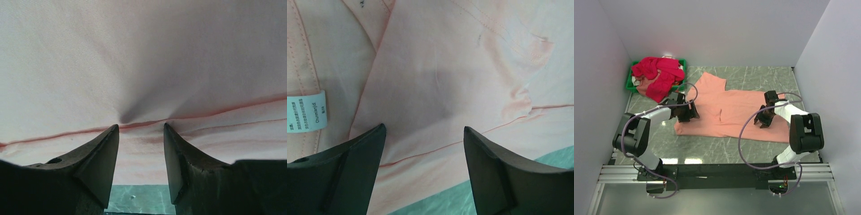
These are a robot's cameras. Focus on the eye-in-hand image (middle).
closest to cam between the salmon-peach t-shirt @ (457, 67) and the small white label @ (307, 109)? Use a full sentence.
From the camera's viewpoint, the closer of the salmon-peach t-shirt @ (457, 67) and the small white label @ (307, 109) is the small white label.
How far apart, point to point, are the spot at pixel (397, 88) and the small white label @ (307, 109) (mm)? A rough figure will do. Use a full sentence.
As the crow flies, the spot at pixel (397, 88) to the small white label @ (307, 109) is 63 millimeters.
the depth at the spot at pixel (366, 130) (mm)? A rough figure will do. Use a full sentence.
The distance between the lens and the spot at pixel (366, 130) is 145 millimeters.
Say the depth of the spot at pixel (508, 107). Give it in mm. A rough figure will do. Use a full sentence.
Looking through the camera, the spot at pixel (508, 107) is about 208 millimeters away.
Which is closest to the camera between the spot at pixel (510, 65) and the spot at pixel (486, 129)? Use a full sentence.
In the comparison between the spot at pixel (510, 65) and the spot at pixel (486, 129), the closer to the camera is the spot at pixel (510, 65).
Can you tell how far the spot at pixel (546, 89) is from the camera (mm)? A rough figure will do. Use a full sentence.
The spot at pixel (546, 89) lies at roughly 239 millimeters from the camera.
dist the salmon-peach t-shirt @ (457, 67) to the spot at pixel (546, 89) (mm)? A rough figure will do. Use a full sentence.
In the real scene, the salmon-peach t-shirt @ (457, 67) and the spot at pixel (546, 89) are separated by 161 millimeters, point to point.
